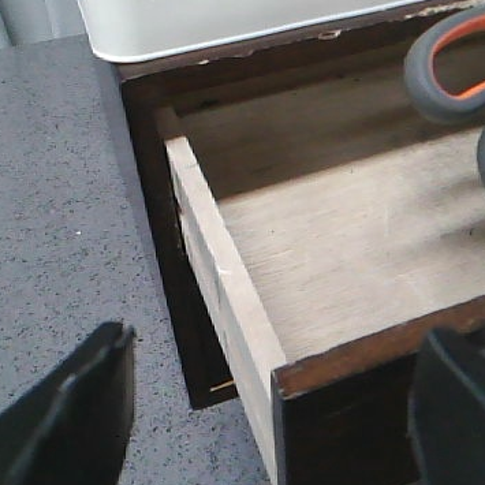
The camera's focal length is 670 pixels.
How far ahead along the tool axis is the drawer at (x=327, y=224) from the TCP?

0.178 meters

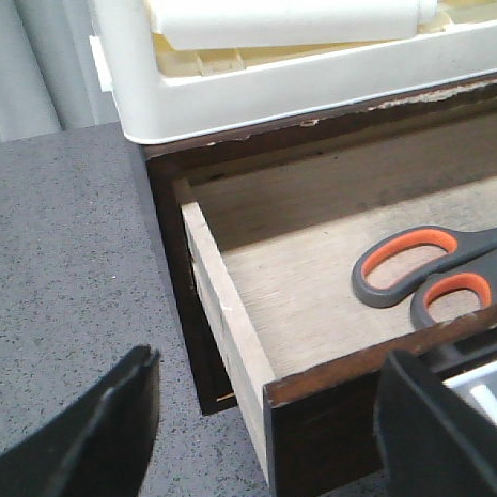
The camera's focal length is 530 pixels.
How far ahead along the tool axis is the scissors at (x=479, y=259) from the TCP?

0.170 meters

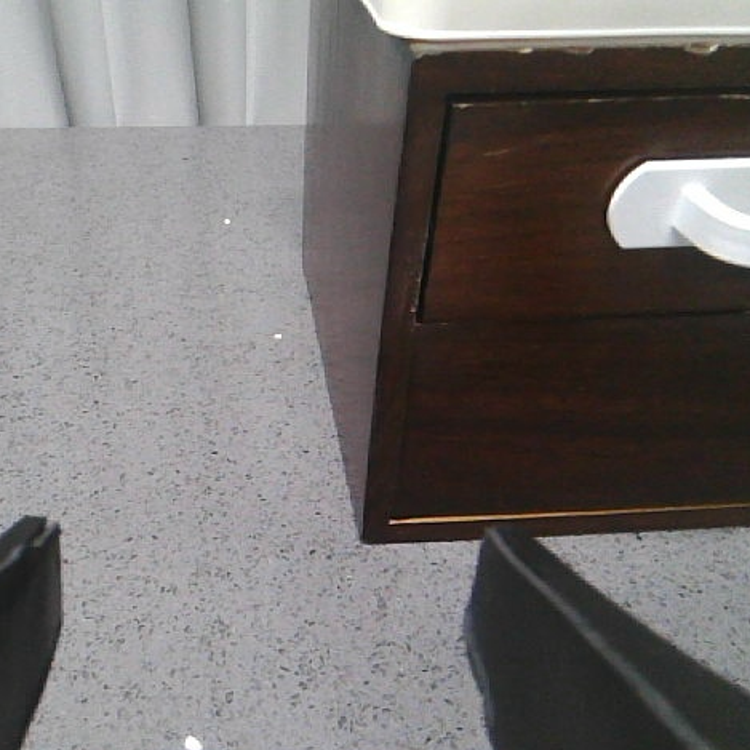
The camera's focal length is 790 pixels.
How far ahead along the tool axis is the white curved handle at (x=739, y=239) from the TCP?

0.131 meters

